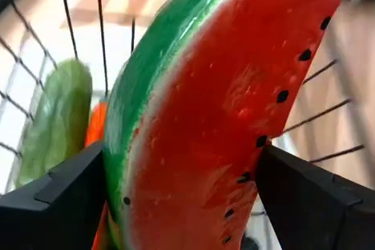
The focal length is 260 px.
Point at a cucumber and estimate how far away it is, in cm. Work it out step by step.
Pixel: (58, 123)
Edges: (31, 120), (84, 133)
Size in pixels = sqrt((84 - 31)^2 + (133 - 120)^2) = 55 px
Actual size ≈ 4.1 cm
Distance = focal length * actual size / size in pixels = 260 * 4.1 / 55 = 19.4 cm
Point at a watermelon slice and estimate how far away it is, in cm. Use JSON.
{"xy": [225, 106], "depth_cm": 7.7}
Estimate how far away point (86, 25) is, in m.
0.323
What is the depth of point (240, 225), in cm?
10.1
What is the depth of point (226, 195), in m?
0.091
